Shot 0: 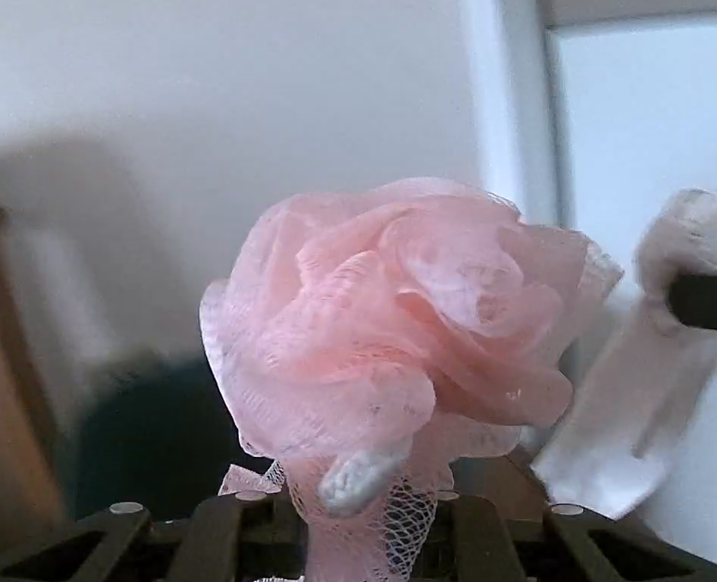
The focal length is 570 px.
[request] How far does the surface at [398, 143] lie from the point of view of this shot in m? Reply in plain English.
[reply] The z-distance from the camera to the surface at [398, 143] is 0.538 meters.
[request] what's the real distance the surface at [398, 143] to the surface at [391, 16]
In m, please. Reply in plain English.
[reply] The actual distance between the surface at [398, 143] and the surface at [391, 16] is close to 0.130 meters.
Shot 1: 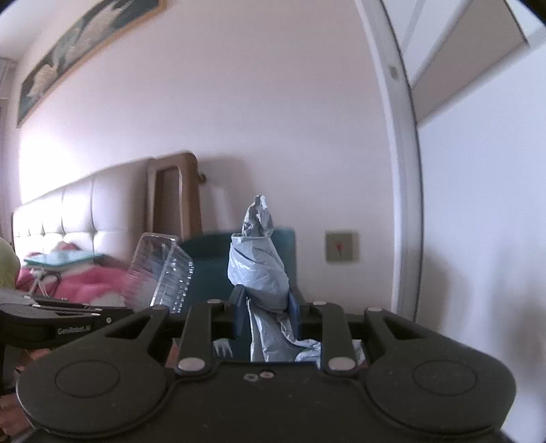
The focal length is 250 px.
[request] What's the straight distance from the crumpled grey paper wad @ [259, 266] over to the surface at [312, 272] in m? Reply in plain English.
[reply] As the crow flies, the crumpled grey paper wad @ [259, 266] to the surface at [312, 272] is 0.623 meters.
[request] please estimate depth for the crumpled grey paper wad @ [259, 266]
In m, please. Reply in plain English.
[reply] The crumpled grey paper wad @ [259, 266] sits 0.129 meters from the camera.
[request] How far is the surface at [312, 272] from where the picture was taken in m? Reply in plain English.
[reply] The image puts the surface at [312, 272] at a depth of 0.727 meters.
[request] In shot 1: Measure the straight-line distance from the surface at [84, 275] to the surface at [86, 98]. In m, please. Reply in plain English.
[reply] A string stretched from the surface at [84, 275] to the surface at [86, 98] would measure 0.910 meters.
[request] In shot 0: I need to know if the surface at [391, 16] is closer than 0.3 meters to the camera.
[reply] no
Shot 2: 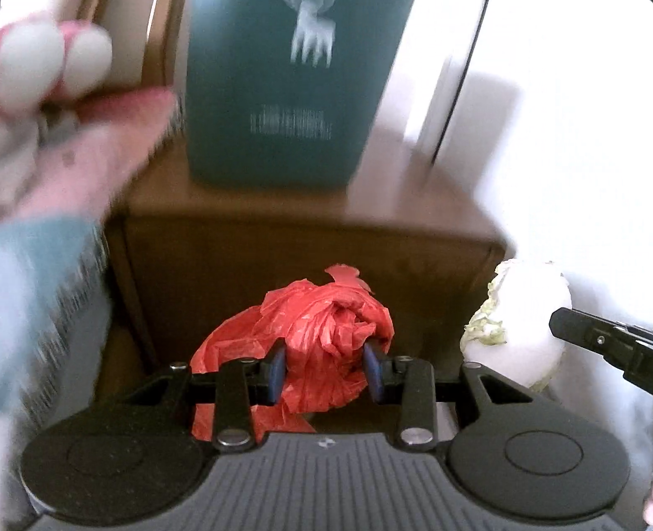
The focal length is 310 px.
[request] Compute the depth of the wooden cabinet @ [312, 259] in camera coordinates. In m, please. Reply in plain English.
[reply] From the lens, the wooden cabinet @ [312, 259] is about 0.315 meters away.
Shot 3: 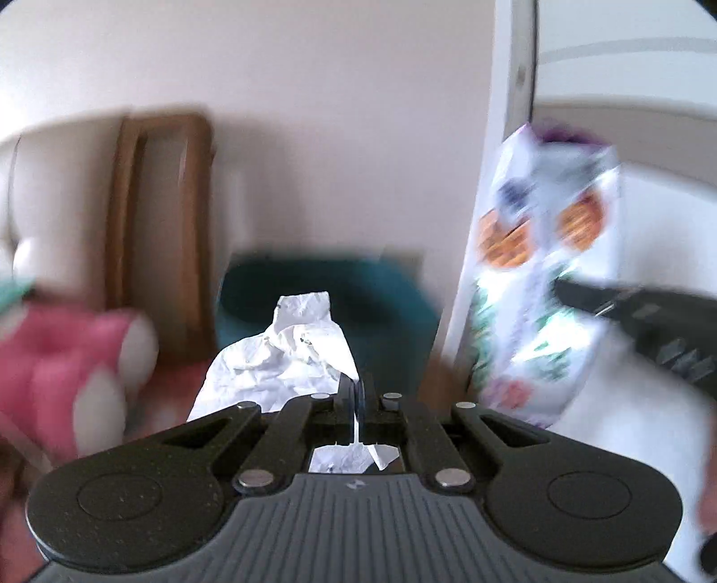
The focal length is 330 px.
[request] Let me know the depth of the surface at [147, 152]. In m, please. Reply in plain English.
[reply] The surface at [147, 152] sits 0.439 meters from the camera.
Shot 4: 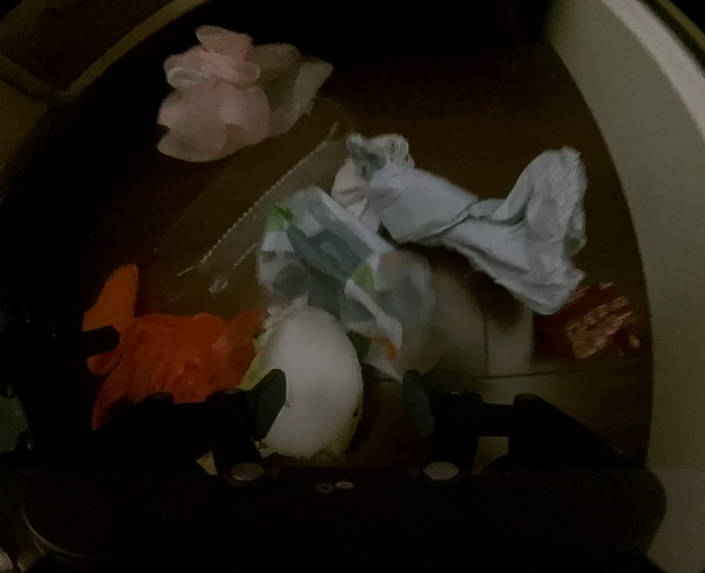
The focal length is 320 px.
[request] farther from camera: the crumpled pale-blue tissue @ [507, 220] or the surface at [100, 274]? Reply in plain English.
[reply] Between the crumpled pale-blue tissue @ [507, 220] and the surface at [100, 274], the more distant from the lens is the surface at [100, 274].
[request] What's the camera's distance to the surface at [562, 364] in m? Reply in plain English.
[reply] The surface at [562, 364] has a depth from the camera of 0.152 meters.
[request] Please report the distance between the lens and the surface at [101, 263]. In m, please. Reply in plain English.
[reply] The camera is separated from the surface at [101, 263] by 0.301 meters.
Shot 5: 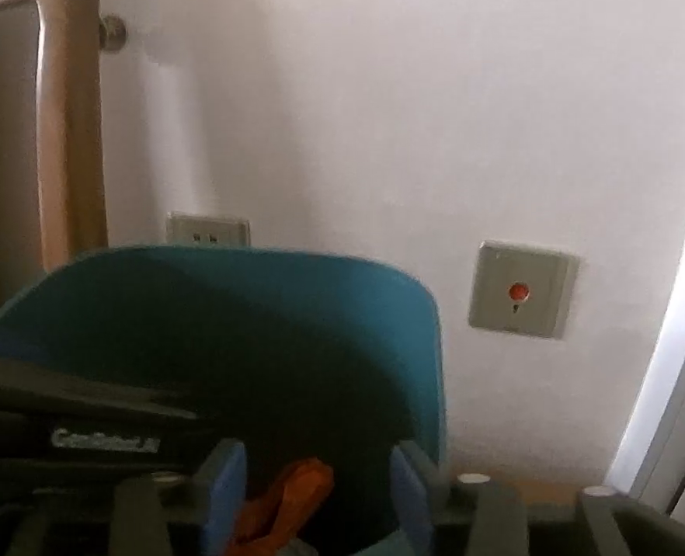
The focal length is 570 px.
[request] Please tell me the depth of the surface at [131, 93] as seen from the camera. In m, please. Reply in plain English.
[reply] The camera's distance to the surface at [131, 93] comes out to 0.558 meters.
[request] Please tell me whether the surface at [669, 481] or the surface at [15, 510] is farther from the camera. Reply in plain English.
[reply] Of the surface at [669, 481] and the surface at [15, 510], the one farther from the camera is the surface at [669, 481].
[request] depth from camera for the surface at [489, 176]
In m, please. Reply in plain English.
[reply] The surface at [489, 176] appears at a camera distance of 0.529 meters.
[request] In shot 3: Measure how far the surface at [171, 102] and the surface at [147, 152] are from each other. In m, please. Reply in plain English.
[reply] The actual distance between the surface at [171, 102] and the surface at [147, 152] is close to 0.127 meters.
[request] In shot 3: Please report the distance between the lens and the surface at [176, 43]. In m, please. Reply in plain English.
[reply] Measured from the camera, the surface at [176, 43] is 0.424 meters away.
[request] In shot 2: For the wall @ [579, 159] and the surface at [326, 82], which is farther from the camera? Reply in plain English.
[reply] In terms of distance to the camera, between the wall @ [579, 159] and the surface at [326, 82] the larger belongs to the wall @ [579, 159].
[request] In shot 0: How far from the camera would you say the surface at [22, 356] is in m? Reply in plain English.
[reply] The camera sees the surface at [22, 356] at a depth of 0.373 meters.
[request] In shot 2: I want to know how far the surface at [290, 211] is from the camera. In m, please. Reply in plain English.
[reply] The distance from the camera to the surface at [290, 211] is 0.296 meters.
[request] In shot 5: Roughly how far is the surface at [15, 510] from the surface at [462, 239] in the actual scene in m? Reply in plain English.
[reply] From the surface at [15, 510] to the surface at [462, 239] it is 0.515 meters.
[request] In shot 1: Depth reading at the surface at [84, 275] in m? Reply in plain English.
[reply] From where the picture was taken, the surface at [84, 275] is about 0.552 meters away.
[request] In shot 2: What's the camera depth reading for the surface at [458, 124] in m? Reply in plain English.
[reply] From where the picture was taken, the surface at [458, 124] is about 0.586 meters away.
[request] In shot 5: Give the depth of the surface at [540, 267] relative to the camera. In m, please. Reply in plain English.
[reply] The distance between the lens and the surface at [540, 267] is 0.533 meters.
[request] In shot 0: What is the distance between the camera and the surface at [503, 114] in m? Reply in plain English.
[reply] The surface at [503, 114] sits 0.555 meters from the camera.
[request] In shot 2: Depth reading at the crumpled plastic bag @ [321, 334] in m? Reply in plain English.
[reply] The range from the camera to the crumpled plastic bag @ [321, 334] is 0.128 meters.
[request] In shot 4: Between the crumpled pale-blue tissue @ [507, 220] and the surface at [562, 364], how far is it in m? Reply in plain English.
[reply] The vector from the surface at [562, 364] to the crumpled pale-blue tissue @ [507, 220] has a length of 0.090 meters.
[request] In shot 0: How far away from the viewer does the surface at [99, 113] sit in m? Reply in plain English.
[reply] The image puts the surface at [99, 113] at a depth of 0.442 meters.
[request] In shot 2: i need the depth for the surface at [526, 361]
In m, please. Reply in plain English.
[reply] Looking through the camera, the surface at [526, 361] is about 0.161 meters away.
